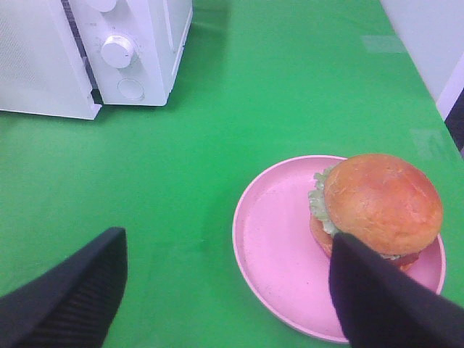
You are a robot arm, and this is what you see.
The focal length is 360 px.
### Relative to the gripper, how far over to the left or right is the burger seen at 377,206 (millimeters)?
right: 123 millimeters

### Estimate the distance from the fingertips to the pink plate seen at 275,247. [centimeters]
about 26.4 centimeters

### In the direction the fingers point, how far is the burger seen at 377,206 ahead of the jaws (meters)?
about 0.163 meters

